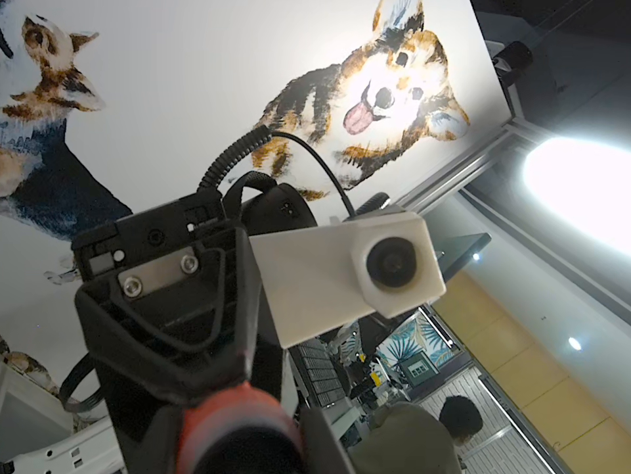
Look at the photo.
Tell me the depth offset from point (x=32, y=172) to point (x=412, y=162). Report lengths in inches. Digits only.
8.1

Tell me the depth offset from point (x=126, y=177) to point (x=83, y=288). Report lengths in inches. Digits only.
-18.4

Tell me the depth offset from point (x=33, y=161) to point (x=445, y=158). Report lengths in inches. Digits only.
9.2

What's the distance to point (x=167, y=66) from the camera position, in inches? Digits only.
22.0

